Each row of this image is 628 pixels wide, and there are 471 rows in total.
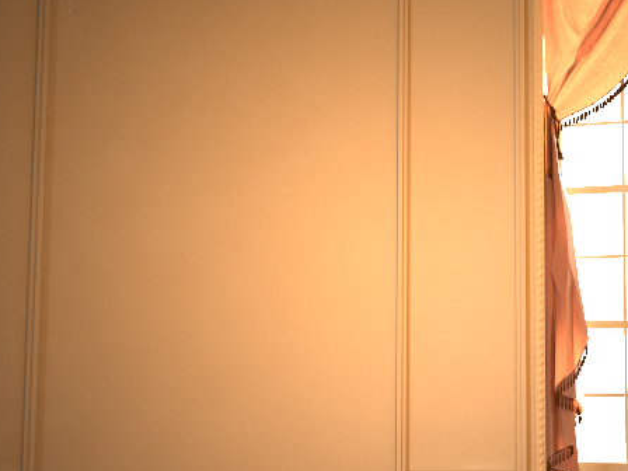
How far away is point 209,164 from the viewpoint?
5426 millimetres

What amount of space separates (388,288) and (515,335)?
59 cm

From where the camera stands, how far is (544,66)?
559 cm

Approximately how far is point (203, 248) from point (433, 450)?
1321mm

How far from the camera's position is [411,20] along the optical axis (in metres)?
5.65

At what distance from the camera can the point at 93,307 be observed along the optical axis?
518 centimetres

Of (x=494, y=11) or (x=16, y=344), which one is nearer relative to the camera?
(x=16, y=344)

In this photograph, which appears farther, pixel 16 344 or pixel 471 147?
pixel 471 147

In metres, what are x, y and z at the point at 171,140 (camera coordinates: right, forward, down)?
(-0.60, 5.39, -0.40)

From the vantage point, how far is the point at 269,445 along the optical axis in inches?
209

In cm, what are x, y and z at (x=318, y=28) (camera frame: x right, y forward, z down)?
(3, 561, -92)

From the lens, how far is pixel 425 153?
5.56m

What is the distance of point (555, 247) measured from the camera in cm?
532

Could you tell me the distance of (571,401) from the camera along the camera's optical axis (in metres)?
5.26

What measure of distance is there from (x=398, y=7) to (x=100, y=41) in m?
1.33

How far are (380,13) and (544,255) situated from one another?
132 cm

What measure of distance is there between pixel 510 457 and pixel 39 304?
6.82ft

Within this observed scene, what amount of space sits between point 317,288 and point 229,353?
48 centimetres

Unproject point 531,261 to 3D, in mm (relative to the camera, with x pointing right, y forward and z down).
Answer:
(963, 5437, 114)

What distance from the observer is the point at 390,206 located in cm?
552
